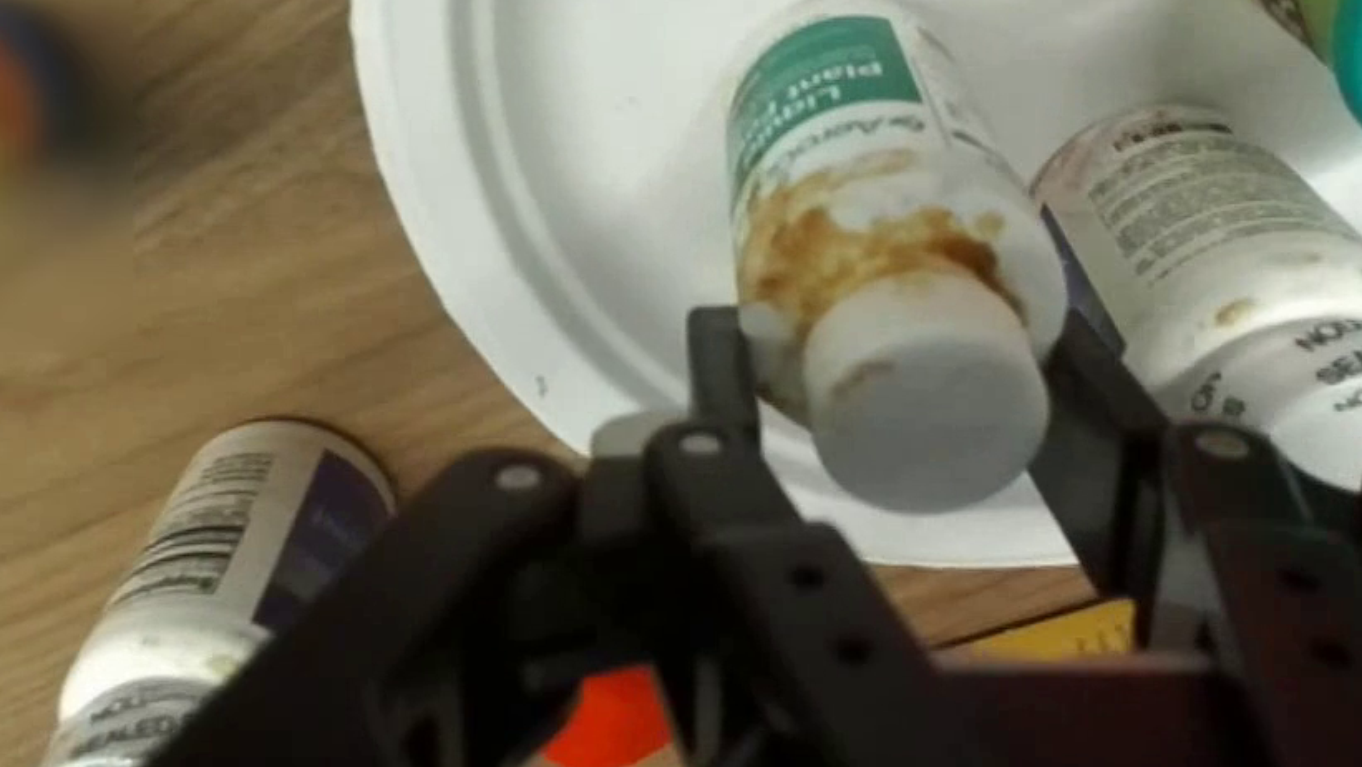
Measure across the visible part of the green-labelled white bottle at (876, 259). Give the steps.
Actual size ≈ 3.9 cm
Edges: (740, 319), (1027, 193)
Size in pixels = √((1027 − 740)² + (319 − 193)²) = 313 px
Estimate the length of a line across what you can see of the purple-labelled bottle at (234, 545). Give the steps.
Actual size ≈ 7.3 cm
Edges: (54, 726), (345, 435)
Size in pixels = √((345 − 54)² + (726 − 435)²) = 412 px
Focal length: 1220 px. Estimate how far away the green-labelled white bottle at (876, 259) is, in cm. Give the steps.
Distance = focal length × actual size ÷ size in pixels = 1220 × 3.9 ÷ 313 = 15.2 cm
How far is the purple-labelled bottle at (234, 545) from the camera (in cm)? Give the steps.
Distance = focal length × actual size ÷ size in pixels = 1220 × 7.3 ÷ 412 = 21.6 cm
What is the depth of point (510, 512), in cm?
11.2
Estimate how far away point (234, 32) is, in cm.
21.8
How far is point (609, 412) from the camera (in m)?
0.228
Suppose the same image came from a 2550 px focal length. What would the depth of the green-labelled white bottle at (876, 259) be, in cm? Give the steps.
Distance = focal length × actual size ÷ size in pixels = 2550 × 3.9 ÷ 313 = 31.8 cm
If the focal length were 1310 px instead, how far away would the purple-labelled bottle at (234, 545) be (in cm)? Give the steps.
Distance = focal length × actual size ÷ size in pixels = 1310 × 7.3 ÷ 412 = 23.2 cm
